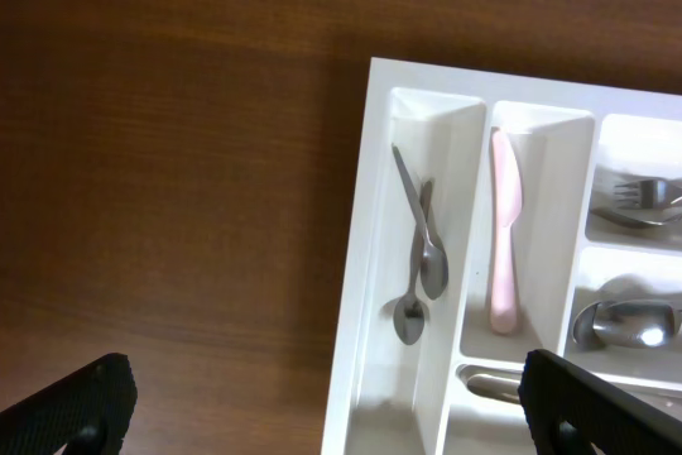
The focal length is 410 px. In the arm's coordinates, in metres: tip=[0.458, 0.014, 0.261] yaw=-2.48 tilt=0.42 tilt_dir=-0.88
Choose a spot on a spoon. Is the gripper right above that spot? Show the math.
Spoon: at (634, 322)
Spot straight below the gripper: (333, 254)
Gap right in the picture ≈ 0.257 m
Gap up in the picture ≈ -0.054 m
Picture right, in the arm's axes = (cos(yaw), sin(yaw)) = (cos(-2.48), sin(-2.48)) = (-0.789, -0.614)
Picture up, in the arm's axes = (-sin(yaw), cos(yaw)) = (0.614, -0.789)
Move = gap right × picture right + gap up × picture up = 0.257 × (-0.789, -0.614) + (-0.054) × (0.614, -0.789) = (-0.236, -0.115) m
Target = tip + move = (0.458, 0.014) + (-0.236, -0.115) = (0.222, -0.101) m
Distance to move = √((-0.236)² + (-0.115)²) = 0.263 m
Lined up (within 0.02 m)? 0.263 ≥ 0.02, so no
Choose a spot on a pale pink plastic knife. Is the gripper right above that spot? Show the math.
Pale pink plastic knife: at (504, 163)
Spot straight below the gripper: (333, 254)
Gap right in the picture ≈ 0.145 m
Gap up in the picture ≈ 0.081 m
Picture right, in the arm's axes = (cos(yaw), sin(yaw)) = (cos(-2.48), sin(-2.48)) = (-0.789, -0.614)
Picture up, in the arm's axes = (-sin(yaw), cos(yaw)) = (0.614, -0.789)
Move = gap right × picture right + gap up × picture up = 0.145 × (-0.789, -0.614) + 0.081 × (0.614, -0.789) = (-0.065, -0.153) m
Target = tip + move = (0.458, 0.014) + (-0.065, -0.153) = (0.393, -0.139) m
Distance to move = √((-0.065)² + (-0.153)²) = 0.166 m
Lined up (within 0.02 m)? 0.166 ≥ 0.02, so no
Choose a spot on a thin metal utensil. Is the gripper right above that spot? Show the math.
Thin metal utensil: at (651, 194)
Spot straight below the gripper: (333, 254)
Gap right in the picture ≈ 0.267 m
Gap up in the picture ≈ 0.055 m
Picture right, in the arm's axes = (cos(yaw), sin(yaw)) = (cos(-2.48), sin(-2.48)) = (-0.789, -0.614)
Picture up, in the arm's axes = (-sin(yaw), cos(yaw)) = (0.614, -0.789)
Move = gap right × picture right + gap up × picture up = 0.267 × (-0.789, -0.614) + 0.055 × (0.614, -0.789) = (-0.177, -0.207) m
Target = tip + move = (0.458, 0.014) + (-0.177, -0.207) = (0.281, -0.193) m
Distance to move = √((-0.177)² + (-0.207)²) = 0.272 m
Lined up (within 0.02 m)? 0.272 ≥ 0.02, so no
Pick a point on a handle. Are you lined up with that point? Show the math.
Handle: at (502, 303)
Spot straight below the gripper: (333, 254)
Gap right in the picture ≈ 0.147 m
Gap up in the picture ≈ -0.041 m
Picture right, in the arm's axes = (cos(yaw), sin(yaw)) = (cos(-2.48), sin(-2.48)) = (-0.789, -0.614)
Picture up, in the arm's axes = (-sin(yaw), cos(yaw)) = (0.614, -0.789)
Move = gap right × picture right + gap up × picture up = 0.147 × (-0.789, -0.614) + (-0.041) × (0.614, -0.789) = (-0.141, -0.058) m
Target = tip + move = (0.458, 0.014) + (-0.141, -0.058) = (0.317, -0.044) m
Distance to move = √((-0.141)² + (-0.058)²) = 0.152 m
Lined up (within 0.02 m)? 0.152 ≥ 0.02, so no
